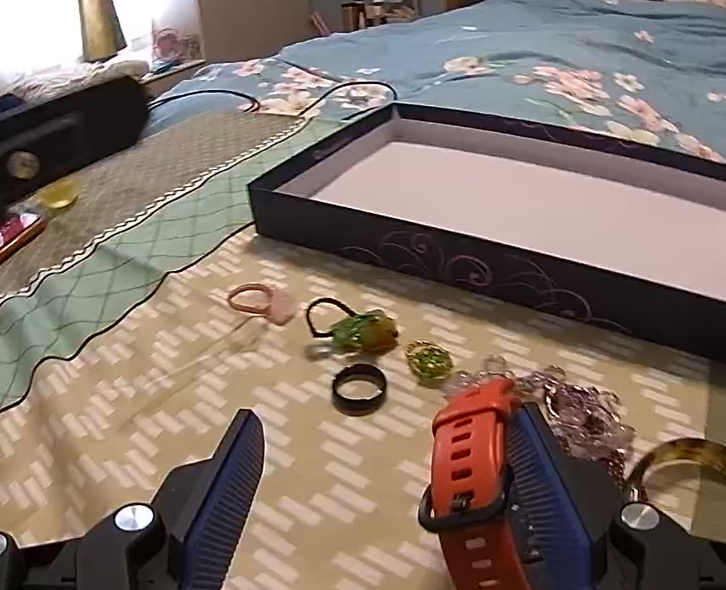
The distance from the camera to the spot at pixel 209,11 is 224.3 centimetres.
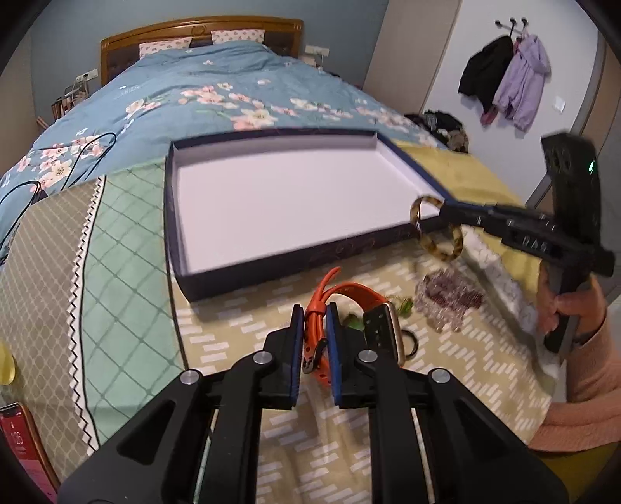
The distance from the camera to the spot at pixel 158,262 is 15.6 centimetres.
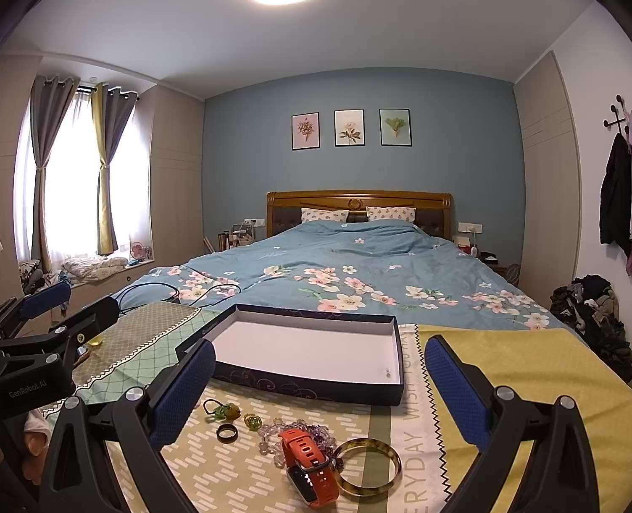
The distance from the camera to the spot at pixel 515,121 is 179.9 centimetres.
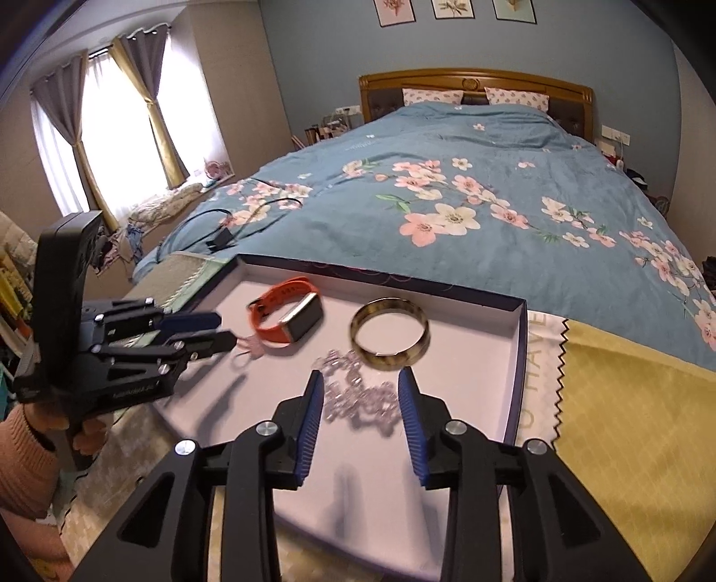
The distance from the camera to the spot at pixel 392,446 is 15.2 centimetres.
